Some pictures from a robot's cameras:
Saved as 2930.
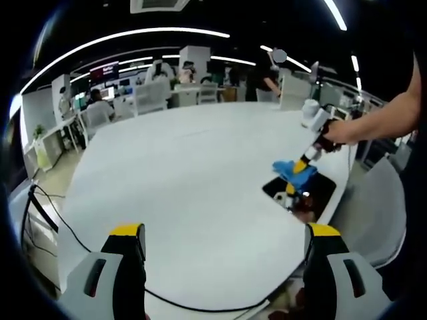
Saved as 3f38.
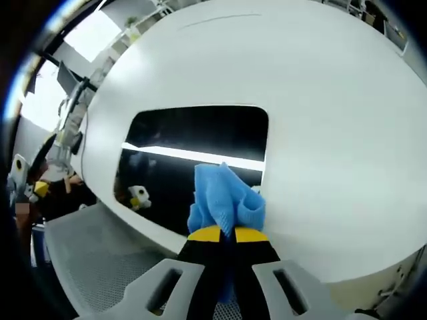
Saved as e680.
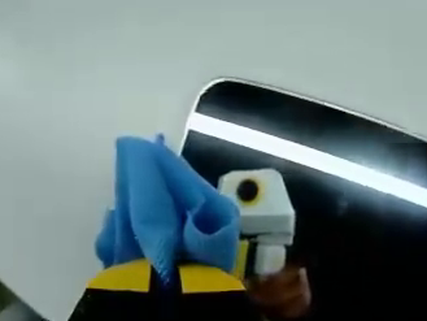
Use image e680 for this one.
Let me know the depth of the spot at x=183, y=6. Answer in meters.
Approx. 0.153 metres.

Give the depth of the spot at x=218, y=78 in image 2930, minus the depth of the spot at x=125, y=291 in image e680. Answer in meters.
3.554 metres.

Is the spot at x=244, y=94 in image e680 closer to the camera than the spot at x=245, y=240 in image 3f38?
No.

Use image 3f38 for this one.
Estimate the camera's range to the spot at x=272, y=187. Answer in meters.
Approx. 0.132 metres.

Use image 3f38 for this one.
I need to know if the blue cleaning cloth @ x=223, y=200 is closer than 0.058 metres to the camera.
No.

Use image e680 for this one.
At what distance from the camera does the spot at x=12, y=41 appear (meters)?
Approx. 0.172 metres.

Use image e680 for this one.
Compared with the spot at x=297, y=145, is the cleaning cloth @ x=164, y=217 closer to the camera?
Yes.

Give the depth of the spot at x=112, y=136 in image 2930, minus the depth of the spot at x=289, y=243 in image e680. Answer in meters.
0.501 metres.

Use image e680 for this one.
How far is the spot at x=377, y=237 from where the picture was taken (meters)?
Approx. 0.122 metres.

